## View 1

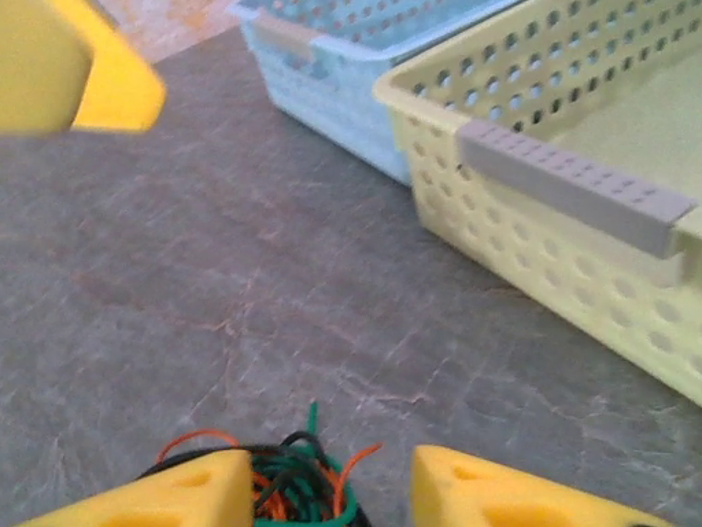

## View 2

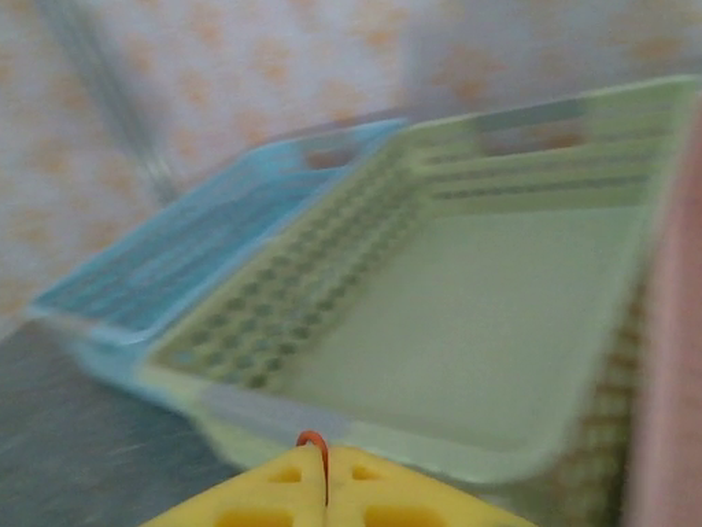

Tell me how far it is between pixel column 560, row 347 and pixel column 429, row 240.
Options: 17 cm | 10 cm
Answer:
17 cm
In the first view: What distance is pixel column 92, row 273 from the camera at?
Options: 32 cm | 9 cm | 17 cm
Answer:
32 cm
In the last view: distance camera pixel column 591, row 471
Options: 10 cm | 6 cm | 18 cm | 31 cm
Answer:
18 cm
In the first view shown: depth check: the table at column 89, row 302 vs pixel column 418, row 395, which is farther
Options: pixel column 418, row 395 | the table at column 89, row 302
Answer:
the table at column 89, row 302
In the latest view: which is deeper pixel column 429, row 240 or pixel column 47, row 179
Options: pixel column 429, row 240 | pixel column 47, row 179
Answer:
pixel column 47, row 179
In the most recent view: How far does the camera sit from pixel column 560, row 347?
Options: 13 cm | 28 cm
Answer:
28 cm
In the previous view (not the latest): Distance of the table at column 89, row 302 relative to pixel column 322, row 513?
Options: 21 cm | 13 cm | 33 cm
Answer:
21 cm
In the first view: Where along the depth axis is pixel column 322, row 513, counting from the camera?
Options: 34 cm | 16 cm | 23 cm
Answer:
16 cm
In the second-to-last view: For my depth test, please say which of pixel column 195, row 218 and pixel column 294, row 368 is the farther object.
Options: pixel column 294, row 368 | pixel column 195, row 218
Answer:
pixel column 195, row 218
